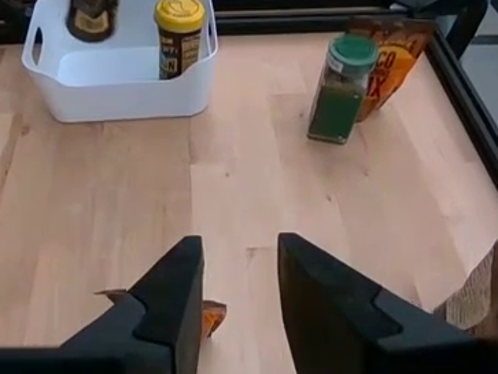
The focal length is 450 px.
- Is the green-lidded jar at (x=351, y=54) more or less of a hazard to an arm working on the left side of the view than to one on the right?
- less
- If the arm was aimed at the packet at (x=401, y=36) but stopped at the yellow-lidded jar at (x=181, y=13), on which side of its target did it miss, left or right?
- left
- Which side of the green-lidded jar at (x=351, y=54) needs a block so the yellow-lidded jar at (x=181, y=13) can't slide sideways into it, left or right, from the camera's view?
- left
